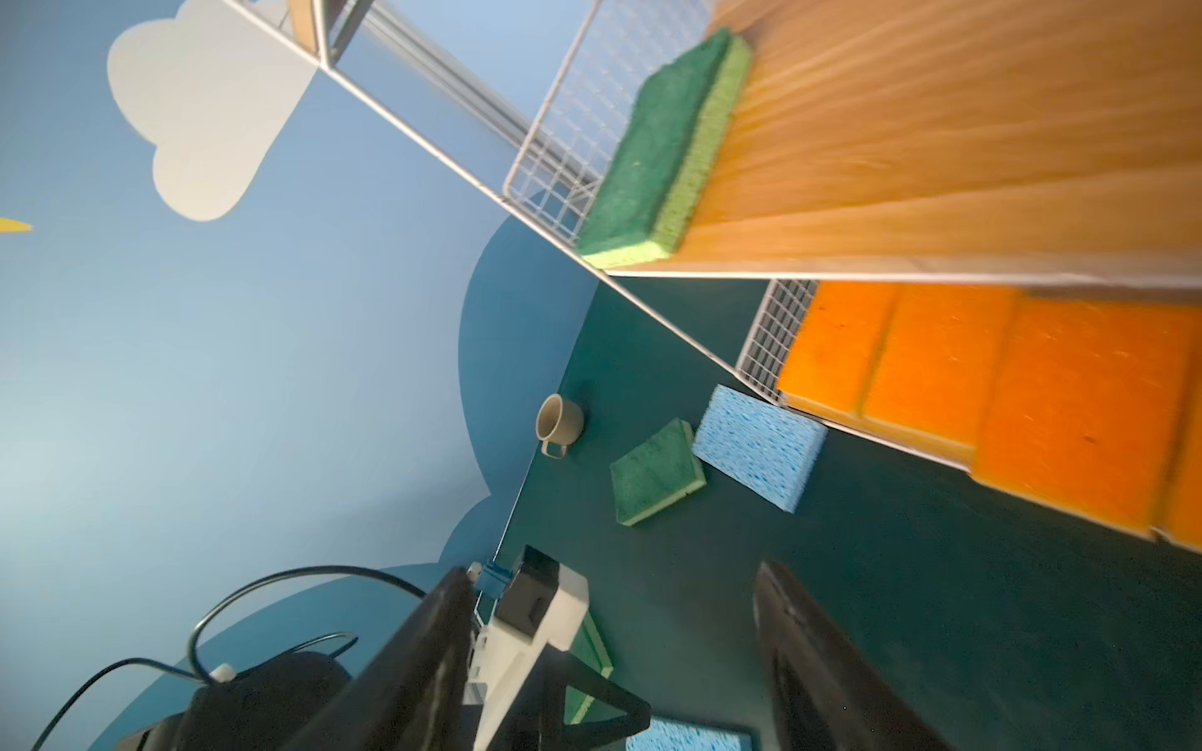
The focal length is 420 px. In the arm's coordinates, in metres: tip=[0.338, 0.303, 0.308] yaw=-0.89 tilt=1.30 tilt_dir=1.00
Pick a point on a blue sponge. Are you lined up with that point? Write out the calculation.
Blue sponge: pixel (758, 452)
Going straight down, the gripper lands at: (973, 682)
Gap right in the image ≈ -0.088 m
Gap up in the image ≈ 0.166 m
Image right, in the arm's axes = (cos(yaw), sin(yaw)) = (cos(-0.89), sin(-0.89)) = (0.629, -0.777)
Image up, in the arm's axes = (-sin(yaw), cos(yaw)) = (0.777, 0.629)
Move = gap right × image right + gap up × image up = -0.088 × (0.629, -0.777) + 0.166 × (0.777, 0.629) = (0.074, 0.173) m
New position = tip + move = (0.338, 0.303) + (0.074, 0.173) = (0.412, 0.476) m
Length of the move = √(0.074² + 0.173²) = 0.188 m
Lined up (within 0.02 m)? 0.188 ≥ 0.02, so no
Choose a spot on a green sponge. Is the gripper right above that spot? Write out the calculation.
Green sponge: pixel (657, 470)
Going straight down, the gripper lands at: (973, 682)
Gap right in the image ≈ -0.207 m
Gap up in the image ≈ 0.187 m
Image right, in the arm's axes = (cos(yaw), sin(yaw)) = (cos(-0.89), sin(-0.89)) = (0.629, -0.777)
Image up, in the arm's axes = (-sin(yaw), cos(yaw)) = (0.777, 0.629)
Move = gap right × image right + gap up × image up = -0.207 × (0.629, -0.777) + 0.187 × (0.777, 0.629) = (0.015, 0.278) m
New position = tip + move = (0.338, 0.303) + (0.015, 0.278) = (0.353, 0.581) m
Length of the move = √(0.015² + 0.278²) = 0.278 m
Lined up (within 0.02 m)? 0.278 ≥ 0.02, so no
